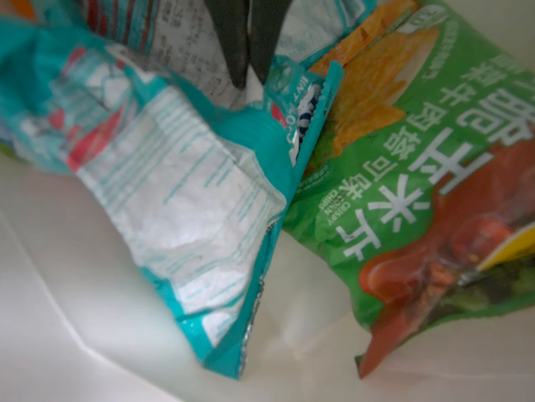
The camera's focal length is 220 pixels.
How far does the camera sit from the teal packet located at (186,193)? around 6.0 cm
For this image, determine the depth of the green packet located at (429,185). around 8.1 cm
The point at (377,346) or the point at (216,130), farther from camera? the point at (377,346)
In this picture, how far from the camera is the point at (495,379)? around 7.0 cm
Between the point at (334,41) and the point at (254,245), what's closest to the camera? the point at (254,245)
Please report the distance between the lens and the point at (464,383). around 7.3 cm
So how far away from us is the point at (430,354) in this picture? around 8.6 cm
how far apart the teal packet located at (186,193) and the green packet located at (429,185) around 8.0 cm
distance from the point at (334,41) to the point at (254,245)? around 11.0 cm
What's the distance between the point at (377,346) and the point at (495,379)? around 3.1 cm
